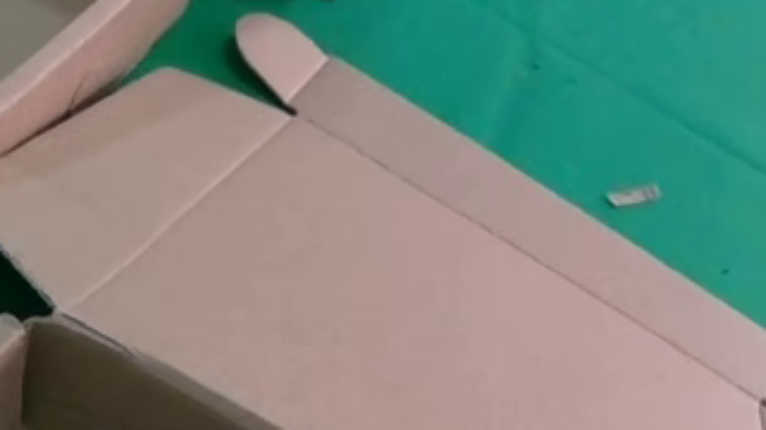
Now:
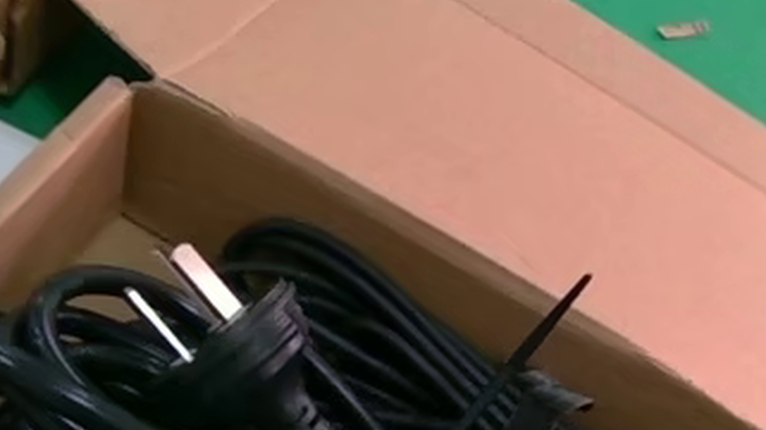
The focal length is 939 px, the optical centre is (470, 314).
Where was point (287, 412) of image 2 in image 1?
out of view
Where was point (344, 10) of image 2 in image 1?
[277, 201]
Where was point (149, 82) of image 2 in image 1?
[47, 316]
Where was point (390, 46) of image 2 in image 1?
[323, 240]
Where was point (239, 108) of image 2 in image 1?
[146, 341]
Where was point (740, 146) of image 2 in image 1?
[690, 322]
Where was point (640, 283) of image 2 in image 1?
out of view
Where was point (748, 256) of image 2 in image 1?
out of view
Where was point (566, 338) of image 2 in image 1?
out of view
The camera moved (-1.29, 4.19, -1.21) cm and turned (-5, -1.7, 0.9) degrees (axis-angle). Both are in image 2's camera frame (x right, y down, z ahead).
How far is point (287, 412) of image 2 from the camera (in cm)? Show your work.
Same point in image 1: out of view, so can't triangulate
Estimated depth ≈ 20.0 cm
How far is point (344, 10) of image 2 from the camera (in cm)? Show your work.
Same point in image 1: (277, 201)
Lens distortion: small
Without the rotation = (277, 201) rotated by (5, 1.7, -0.9) degrees = (301, 121)
Parallax in y = 121 - 10 = 111 px
Pixels from centre = 121 - 314 = -193 px
Depth = (focal length × move down - pixels from centre × move ahead) / parallax = (939 × 4.19 - (-193) × (-1.21)) / 111 = (3934.41 - 233.53) / 111 = 3700.88 / 111 = 33.3 cm
